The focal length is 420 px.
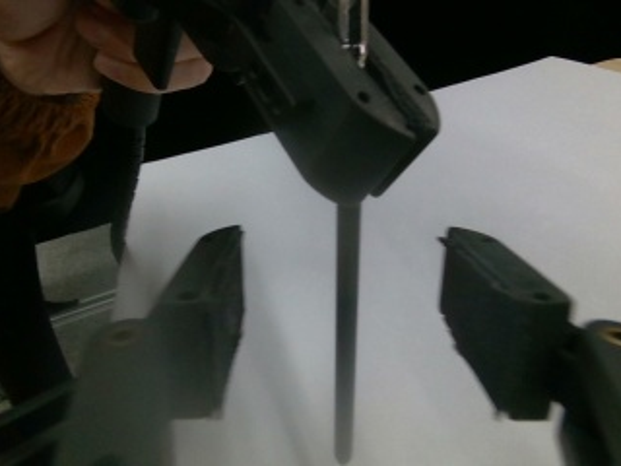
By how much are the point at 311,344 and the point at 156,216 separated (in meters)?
0.21

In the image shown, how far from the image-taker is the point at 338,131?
81 mm

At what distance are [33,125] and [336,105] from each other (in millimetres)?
193

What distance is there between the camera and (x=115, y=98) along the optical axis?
17.4cm

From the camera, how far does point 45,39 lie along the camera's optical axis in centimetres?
16.0

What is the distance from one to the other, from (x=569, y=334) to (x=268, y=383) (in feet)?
0.55

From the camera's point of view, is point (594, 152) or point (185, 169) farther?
point (185, 169)

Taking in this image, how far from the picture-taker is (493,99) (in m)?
0.43

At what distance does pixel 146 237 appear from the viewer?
13.35 inches

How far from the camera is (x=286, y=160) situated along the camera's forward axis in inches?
15.93

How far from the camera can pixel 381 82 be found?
0.09 m

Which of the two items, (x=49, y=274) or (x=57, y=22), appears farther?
(x=49, y=274)

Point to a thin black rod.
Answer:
(344, 329)

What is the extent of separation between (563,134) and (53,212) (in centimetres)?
42.1

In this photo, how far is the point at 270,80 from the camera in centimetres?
8.9

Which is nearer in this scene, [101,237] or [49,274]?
[49,274]

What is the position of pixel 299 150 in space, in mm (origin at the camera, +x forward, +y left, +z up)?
(90, 2, 18)

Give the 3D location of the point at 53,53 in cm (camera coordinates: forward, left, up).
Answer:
(16.2, 10.1, 7.0)
